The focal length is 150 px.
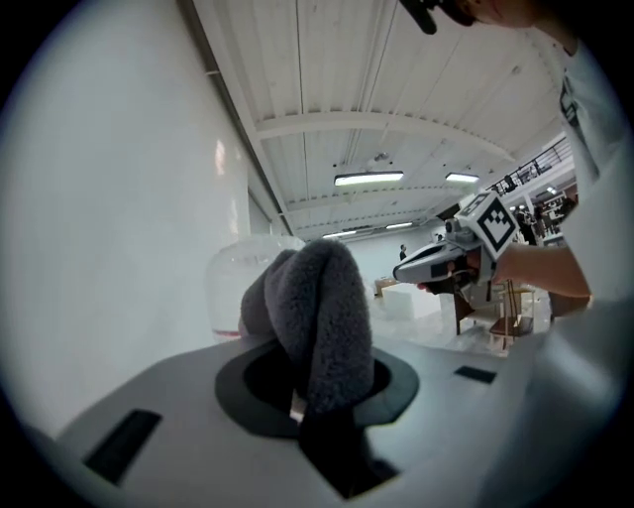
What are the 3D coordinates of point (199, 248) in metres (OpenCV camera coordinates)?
(-0.491, -0.026, 0.541)

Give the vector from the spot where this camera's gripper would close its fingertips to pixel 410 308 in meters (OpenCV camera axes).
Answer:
(1.774, 0.951, 2.328)

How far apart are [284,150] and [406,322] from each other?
126.88 inches

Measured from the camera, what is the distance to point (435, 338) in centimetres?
148.9

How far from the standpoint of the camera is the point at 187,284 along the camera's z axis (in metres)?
0.44

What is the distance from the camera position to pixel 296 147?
4.904 ft

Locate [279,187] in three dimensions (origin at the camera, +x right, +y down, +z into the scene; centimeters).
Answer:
(-54.8, -104.1, 215.3)

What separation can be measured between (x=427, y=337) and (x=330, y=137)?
281.6cm

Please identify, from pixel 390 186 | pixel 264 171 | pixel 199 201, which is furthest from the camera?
pixel 390 186

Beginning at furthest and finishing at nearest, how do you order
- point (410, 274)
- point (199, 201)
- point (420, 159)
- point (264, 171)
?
1. point (420, 159)
2. point (264, 171)
3. point (199, 201)
4. point (410, 274)

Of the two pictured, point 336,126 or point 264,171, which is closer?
point 336,126

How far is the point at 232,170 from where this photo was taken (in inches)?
37.43

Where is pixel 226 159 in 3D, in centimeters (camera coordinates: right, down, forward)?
(-62.7, -67.2, 85.6)

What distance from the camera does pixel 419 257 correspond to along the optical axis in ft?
0.74

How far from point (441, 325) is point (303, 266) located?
273.7cm

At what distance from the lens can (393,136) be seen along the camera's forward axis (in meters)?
1.47

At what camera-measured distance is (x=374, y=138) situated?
4.945 feet

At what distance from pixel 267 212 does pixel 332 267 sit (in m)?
2.46

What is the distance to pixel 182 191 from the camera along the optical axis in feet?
1.49

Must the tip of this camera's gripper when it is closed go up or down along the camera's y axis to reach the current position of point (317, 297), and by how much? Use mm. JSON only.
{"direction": "up", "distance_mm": 36}

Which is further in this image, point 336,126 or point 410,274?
point 336,126

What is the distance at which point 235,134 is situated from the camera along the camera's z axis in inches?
40.08

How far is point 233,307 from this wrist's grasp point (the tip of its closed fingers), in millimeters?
201

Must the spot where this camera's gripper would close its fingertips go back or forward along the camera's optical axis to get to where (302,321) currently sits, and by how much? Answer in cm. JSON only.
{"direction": "back", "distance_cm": 5.3}

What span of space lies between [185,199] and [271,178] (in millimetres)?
1418

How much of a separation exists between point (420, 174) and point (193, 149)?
3393 mm

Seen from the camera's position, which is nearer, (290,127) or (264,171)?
(290,127)
